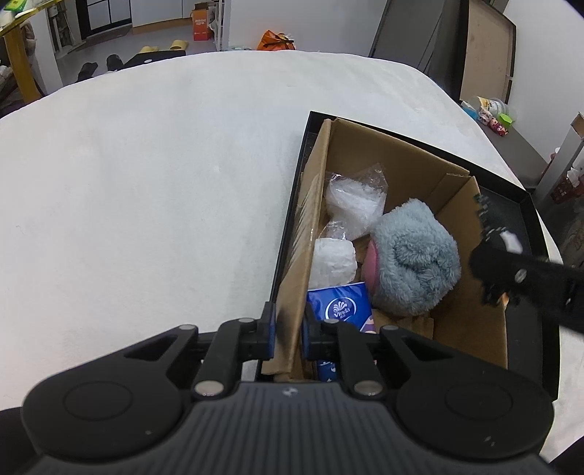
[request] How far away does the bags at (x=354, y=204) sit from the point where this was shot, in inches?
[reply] 8
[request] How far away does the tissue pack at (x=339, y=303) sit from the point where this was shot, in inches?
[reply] 7
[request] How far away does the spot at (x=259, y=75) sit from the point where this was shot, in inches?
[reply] 16
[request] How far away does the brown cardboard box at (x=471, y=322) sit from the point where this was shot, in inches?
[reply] 6
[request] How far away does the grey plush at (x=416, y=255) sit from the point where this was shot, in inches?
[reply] 7
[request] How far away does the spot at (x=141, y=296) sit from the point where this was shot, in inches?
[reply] 8
